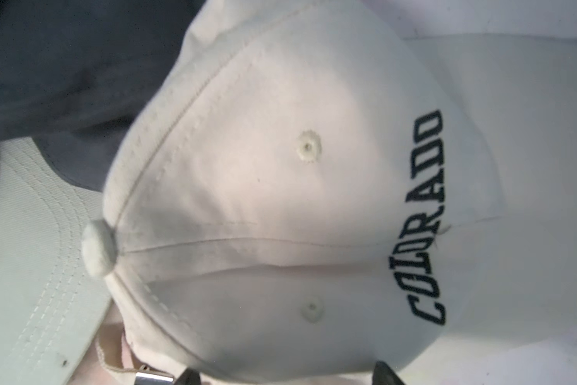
What is the projected distance from the fingertips to the cream COLORADO cap located at (267, 186) along the approach direction in cm? Round it.
3 centimeters.
how much do we translate the arm in the plane at right angles to the fingers to target the cream COLORADO cap located at (267, 186)
I need it in cm. Round it.
Left 1 centimeter, up 6 centimeters.
